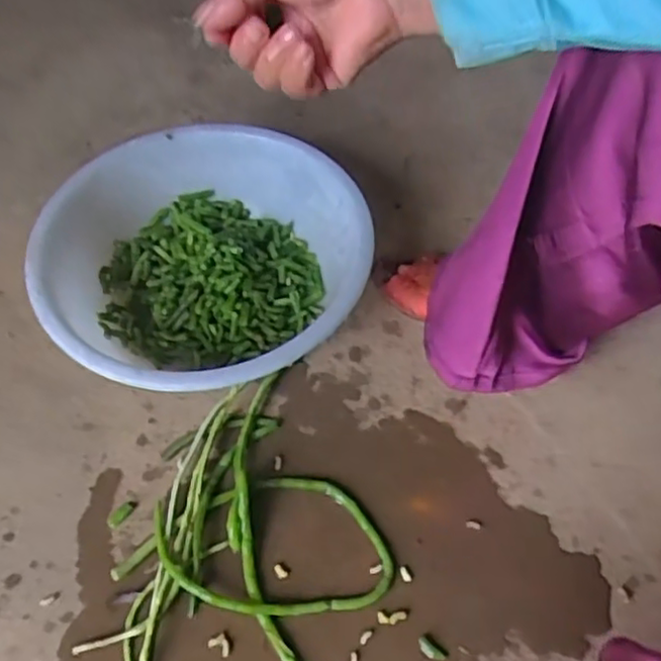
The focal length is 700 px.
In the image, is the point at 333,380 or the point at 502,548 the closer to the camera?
the point at 502,548

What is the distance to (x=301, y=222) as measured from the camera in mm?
837

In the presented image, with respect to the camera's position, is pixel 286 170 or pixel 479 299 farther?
pixel 286 170

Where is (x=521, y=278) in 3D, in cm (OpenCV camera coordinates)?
(15.9, -4.3, 58.1)

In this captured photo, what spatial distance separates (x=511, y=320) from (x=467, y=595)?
24.6 centimetres

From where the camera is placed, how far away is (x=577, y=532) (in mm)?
647

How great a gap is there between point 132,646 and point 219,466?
0.174 metres

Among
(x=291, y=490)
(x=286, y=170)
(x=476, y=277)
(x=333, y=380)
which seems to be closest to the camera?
(x=476, y=277)

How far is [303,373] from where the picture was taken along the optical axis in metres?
0.748

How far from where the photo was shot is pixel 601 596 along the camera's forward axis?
2.009ft

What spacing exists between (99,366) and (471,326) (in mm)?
332

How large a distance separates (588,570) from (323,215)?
0.453 meters

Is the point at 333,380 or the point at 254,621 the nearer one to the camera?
the point at 254,621

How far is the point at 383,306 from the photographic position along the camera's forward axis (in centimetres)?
79.6

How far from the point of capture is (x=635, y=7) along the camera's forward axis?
314 mm

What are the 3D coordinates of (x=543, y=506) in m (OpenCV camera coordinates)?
(0.203, 0.168, 0.664)

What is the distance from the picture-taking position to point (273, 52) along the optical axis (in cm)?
36.1

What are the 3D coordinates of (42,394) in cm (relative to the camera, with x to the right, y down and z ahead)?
(-30.3, 6.8, 73.4)

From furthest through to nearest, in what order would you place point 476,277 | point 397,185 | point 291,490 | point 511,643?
point 397,185, point 291,490, point 511,643, point 476,277

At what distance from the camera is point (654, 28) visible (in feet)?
1.041

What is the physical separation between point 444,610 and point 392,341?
0.938 ft

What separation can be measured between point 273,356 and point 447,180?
1.368 feet

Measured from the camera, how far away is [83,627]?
59.4 centimetres
